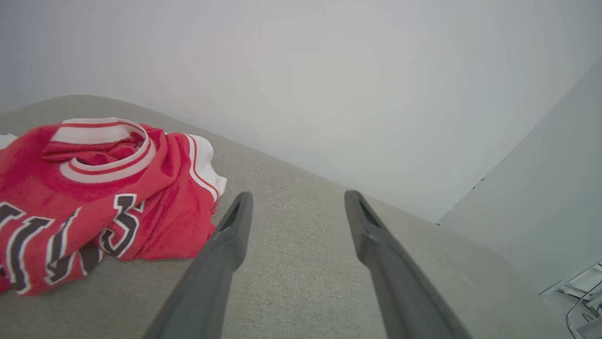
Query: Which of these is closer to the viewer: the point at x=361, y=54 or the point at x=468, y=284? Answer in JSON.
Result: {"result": "point at x=468, y=284"}
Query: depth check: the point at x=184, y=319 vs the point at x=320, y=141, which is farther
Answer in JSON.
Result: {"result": "point at x=320, y=141"}
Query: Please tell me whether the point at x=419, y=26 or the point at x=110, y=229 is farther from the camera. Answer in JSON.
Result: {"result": "point at x=419, y=26"}
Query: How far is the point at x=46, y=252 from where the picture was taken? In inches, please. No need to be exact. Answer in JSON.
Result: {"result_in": 5}
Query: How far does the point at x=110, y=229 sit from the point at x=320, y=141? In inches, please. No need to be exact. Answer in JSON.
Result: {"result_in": 19}
